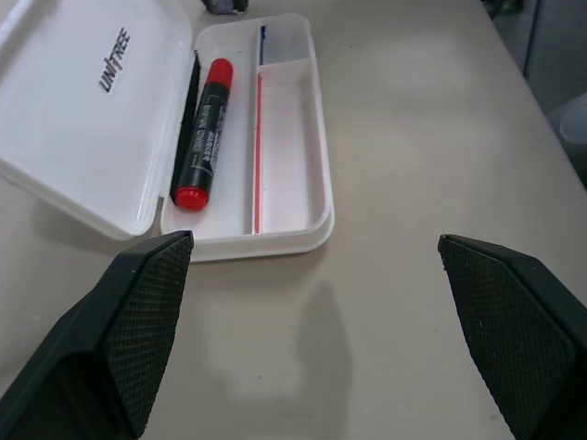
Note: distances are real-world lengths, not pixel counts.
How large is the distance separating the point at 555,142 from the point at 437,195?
8.0 cm

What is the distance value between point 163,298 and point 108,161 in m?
0.120

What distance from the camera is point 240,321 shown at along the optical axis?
17.4 cm

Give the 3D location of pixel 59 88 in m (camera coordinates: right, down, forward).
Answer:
(-0.103, -0.058, 0.161)

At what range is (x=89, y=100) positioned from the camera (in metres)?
0.175

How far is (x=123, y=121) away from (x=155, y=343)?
15.3 centimetres

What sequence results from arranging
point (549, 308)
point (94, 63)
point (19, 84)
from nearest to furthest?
point (549, 308), point (19, 84), point (94, 63)

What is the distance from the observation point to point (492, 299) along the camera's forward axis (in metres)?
0.078

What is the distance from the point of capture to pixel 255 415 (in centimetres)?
15.1

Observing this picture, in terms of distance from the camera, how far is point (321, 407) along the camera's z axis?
150mm

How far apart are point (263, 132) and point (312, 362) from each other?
0.448 ft

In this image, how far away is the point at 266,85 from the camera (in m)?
0.249

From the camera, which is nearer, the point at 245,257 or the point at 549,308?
the point at 549,308

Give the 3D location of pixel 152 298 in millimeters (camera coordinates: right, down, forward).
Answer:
(-29, 16, 74)

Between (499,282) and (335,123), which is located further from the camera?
(335,123)

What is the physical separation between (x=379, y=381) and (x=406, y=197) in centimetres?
9.6

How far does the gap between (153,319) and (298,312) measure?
0.345 feet

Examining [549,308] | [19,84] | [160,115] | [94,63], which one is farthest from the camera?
[160,115]

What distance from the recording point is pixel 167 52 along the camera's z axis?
245 mm

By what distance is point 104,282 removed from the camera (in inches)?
2.73

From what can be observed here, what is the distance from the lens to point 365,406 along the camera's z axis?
0.486 feet

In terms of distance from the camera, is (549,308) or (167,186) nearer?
(549,308)

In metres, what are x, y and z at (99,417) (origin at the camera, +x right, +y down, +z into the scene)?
(-0.033, 0.033, 0.061)
